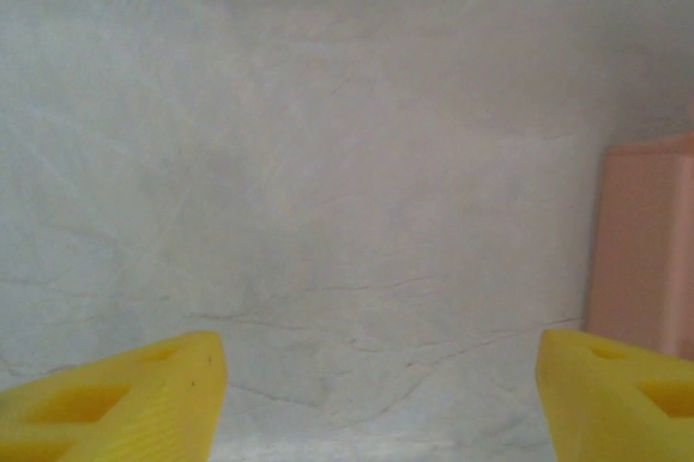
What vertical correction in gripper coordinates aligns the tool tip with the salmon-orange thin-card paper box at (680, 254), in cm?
2.9 centimeters down.
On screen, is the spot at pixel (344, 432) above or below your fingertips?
Below.
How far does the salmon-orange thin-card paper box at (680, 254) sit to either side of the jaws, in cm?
11.1 centimeters right.
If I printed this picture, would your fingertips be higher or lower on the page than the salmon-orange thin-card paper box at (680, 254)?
Lower.
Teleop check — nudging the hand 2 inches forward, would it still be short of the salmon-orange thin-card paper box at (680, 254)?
Yep.
